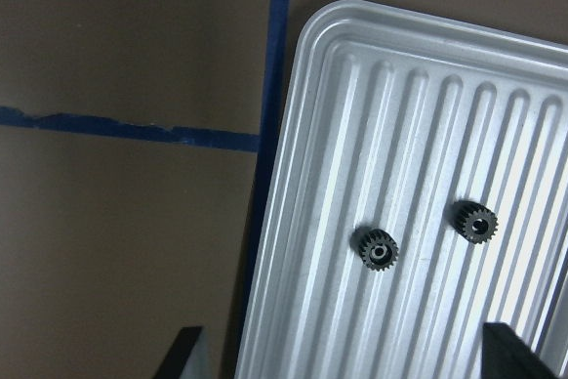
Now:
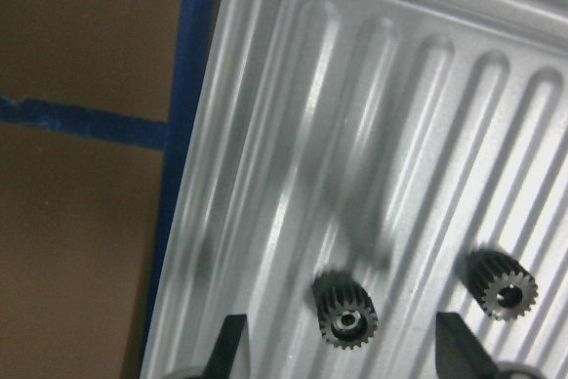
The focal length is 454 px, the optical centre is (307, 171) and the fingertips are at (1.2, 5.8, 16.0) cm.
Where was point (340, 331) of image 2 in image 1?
[374, 260]
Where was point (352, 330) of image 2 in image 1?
[382, 258]
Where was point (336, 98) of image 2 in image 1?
[360, 110]
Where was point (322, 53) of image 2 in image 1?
[350, 84]
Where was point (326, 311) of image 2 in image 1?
[365, 245]
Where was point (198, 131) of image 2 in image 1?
[281, 138]
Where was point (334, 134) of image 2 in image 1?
[360, 133]
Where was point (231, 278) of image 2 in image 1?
[302, 232]
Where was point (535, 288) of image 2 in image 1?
[495, 220]
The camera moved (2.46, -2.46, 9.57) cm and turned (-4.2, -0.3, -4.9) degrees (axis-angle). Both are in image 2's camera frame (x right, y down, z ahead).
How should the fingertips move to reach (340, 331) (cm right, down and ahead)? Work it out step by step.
In image 1: (374, 260)
Lens distortion: small
With the camera's turn undone = (374, 260) rotated by (4.2, 0.3, 4.9) degrees = (369, 231)
Shift in y = 231 - 331 = -100 px
Pixels from centre = 231 - 171 = 60 px
Depth = (focal length * move down - pixels from centre * move ahead) / shift = (454 * (-2.46) - 60 * 9.57) / (-100) = (-1116.84 - 574.2) / (-100) = -1691.04 / (-100) = 16.9 cm
Right of the camera = (x - centre x) * depth / focal length = (340 - 307) * 16.9 / 454 = 1.2 cm
Down from the camera = (y - centre y) * depth / focal length = (331 - 171) * 16.9 / 454 = 6.0 cm
Offset = (right, down, depth) - fingertips = (1.2, 6.0, 16.9) - (1.2, 5.8, 16.0) = (0.0, 0.2, 0.9) cm
Between the fingers? maybe
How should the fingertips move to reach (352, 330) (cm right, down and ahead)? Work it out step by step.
In image 1: (382, 258)
Lens distortion: small
With the camera's turn undone = (382, 258) rotated by (4.2, 0.3, 4.9) degrees = (377, 230)
Shift in y = 230 - 330 = -100 px
Pixels from centre = 230 - 171 = 59 px
Depth = (focal length * move down - pixels from centre * move ahead) / shift = (454 * (-2.46) - 59 * 9.57) / (-100) = (-1116.84 - 564.63) / (-100) = -1681.47 / (-100) = 16.8 cm
Right of the camera = (x - centre x) * depth / focal length = (352 - 307) * 16.8 / 454 = 1.7 cm
Down from the camera = (y - centre y) * depth / focal length = (330 - 171) * 16.8 / 454 = 5.9 cm
Offset = (right, down, depth) - fingertips = (1.7, 5.9, 16.8) - (1.2, 5.8, 16.0) = (0.5, 0.1, 0.8) cm
Between the fingers? maybe
